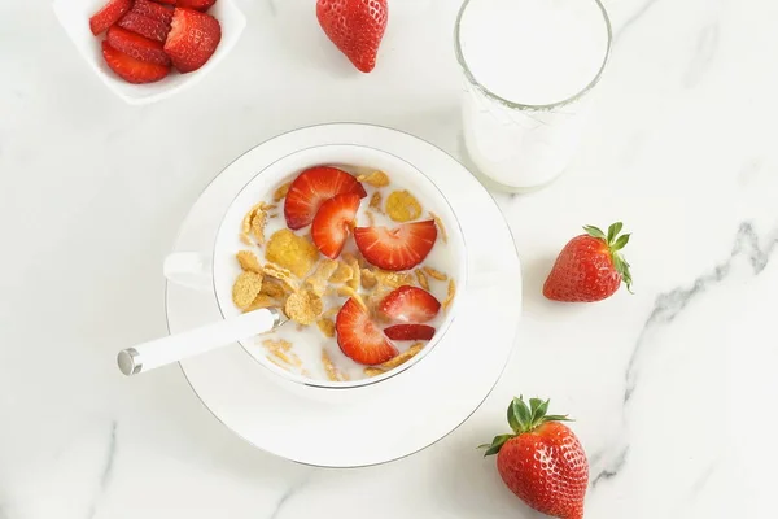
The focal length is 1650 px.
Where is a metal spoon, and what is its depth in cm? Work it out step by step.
Position in the image: (197, 340)
Endpoints: (119, 365), (285, 315)
Span in pixels = sqrt((285 - 119)**2 + (365 - 315)**2) = 173 px
True span ~ 7.0 cm
Distance from the camera = focal length * true span / span in pixels = 1650 * 7.0 / 173 = 66.8 cm
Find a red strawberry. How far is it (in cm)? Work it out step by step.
Position in the image: (589, 267)
Endpoints: (547, 297), (629, 235)
Span in pixels = sqrt((629 - 547)**2 + (297 - 235)**2) = 103 px
True span ~ 4.6 cm
Distance from the camera = focal length * true span / span in pixels = 1650 * 4.6 / 103 = 73.7 cm
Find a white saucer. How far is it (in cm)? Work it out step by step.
Position in the image: (397, 396)
Endpoints: (208, 406), (514, 245)
Span in pixels = sqrt((514 - 208)**2 + (406 - 245)**2) = 346 px
True span ~ 15.4 cm
Distance from the camera = focal length * true span / span in pixels = 1650 * 15.4 / 346 = 73.4 cm
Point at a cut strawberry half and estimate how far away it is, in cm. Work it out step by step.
Position in the image: (397, 244)
Endpoints: (358, 247), (436, 239)
Span in pixels = sqrt((436 - 358)**2 + (247 - 239)**2) = 78 px
True span ~ 3.5 cm
Distance from the camera = focal length * true span / span in pixels = 1650 * 3.5 / 78 = 74.0 cm
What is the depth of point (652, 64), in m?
0.804
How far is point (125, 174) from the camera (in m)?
0.791
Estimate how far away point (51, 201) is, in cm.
78.7
